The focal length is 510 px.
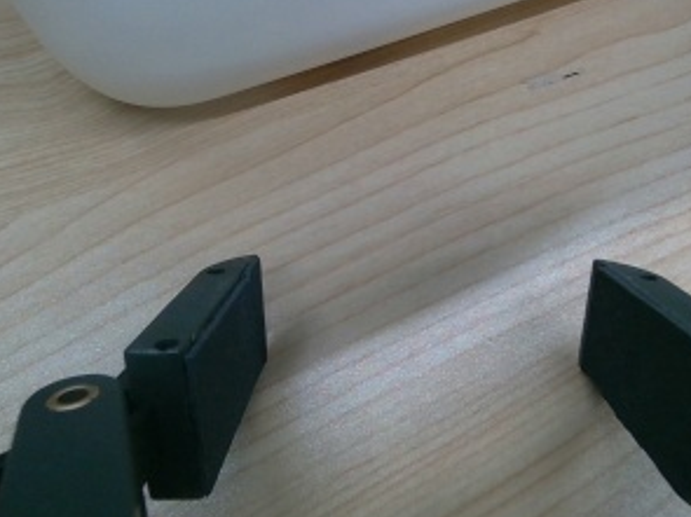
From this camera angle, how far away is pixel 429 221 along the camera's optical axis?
0.407 ft

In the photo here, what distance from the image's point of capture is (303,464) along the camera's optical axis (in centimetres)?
9.8

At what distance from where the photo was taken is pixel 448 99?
144mm

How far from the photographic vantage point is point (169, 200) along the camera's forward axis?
13.0 centimetres

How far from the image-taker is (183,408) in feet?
0.210

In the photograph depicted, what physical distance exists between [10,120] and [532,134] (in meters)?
0.144

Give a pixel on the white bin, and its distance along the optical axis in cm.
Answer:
(265,36), 12.7 cm

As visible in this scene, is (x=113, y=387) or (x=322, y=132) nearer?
(x=113, y=387)

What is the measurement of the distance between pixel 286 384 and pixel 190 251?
4.1 cm

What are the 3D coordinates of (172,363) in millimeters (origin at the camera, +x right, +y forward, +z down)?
(-21, 63, 13)

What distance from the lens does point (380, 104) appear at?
144 mm

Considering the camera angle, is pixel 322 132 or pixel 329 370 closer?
pixel 329 370

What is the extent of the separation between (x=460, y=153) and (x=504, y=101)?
24 millimetres

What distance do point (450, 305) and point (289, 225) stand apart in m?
0.043

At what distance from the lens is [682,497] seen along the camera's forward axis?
0.065 m

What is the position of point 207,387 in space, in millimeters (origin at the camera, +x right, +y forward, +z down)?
(-18, 68, 17)

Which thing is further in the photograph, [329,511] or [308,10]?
[308,10]

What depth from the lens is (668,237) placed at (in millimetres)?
118
